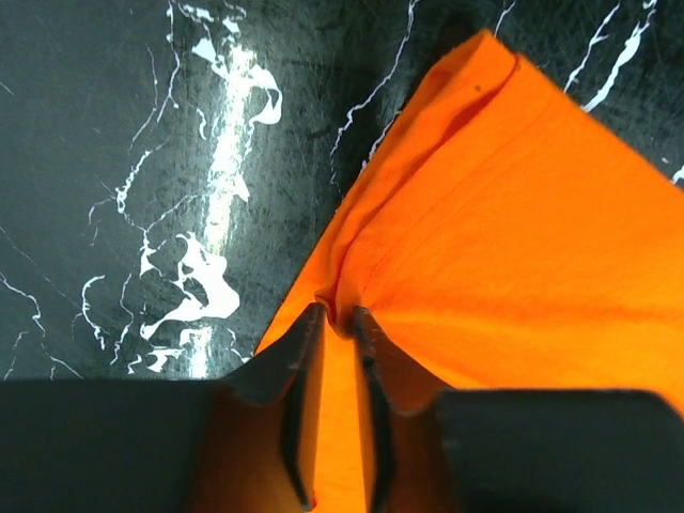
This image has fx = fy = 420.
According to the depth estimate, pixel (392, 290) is 15.6cm from the camera.
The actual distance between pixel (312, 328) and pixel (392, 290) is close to 4.9cm.
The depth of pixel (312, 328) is 11.6cm.
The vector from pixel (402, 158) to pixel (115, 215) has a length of 10.3cm.
